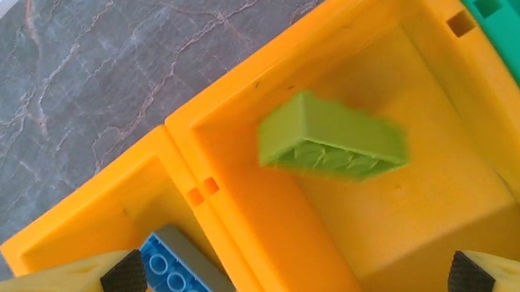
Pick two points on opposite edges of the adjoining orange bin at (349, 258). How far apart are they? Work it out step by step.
True size ≈ 13.0 cm
Opposite edges: (234, 280), (519, 90)
Size in pixels = sqrt((519 - 234)^2 + (280 - 90)^2) = 343 px
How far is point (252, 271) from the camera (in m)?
0.15
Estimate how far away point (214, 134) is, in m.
0.16
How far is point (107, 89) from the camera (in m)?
0.25
